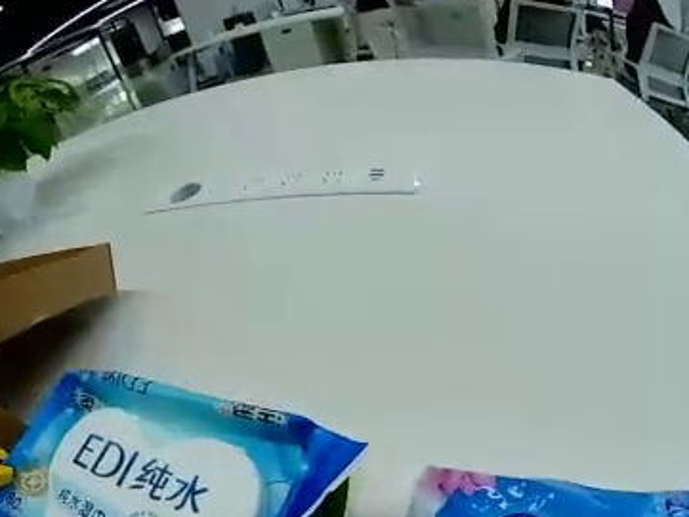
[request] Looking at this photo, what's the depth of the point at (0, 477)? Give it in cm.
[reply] roughly 11.2cm
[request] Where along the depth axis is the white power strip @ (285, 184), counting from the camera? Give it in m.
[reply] roughly 0.400m
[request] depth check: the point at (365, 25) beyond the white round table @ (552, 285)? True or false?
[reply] true
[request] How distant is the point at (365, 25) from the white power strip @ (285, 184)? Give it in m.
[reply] roughly 2.448m
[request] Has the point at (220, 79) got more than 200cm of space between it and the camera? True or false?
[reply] true
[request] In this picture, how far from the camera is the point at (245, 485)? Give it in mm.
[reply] roughly 118mm
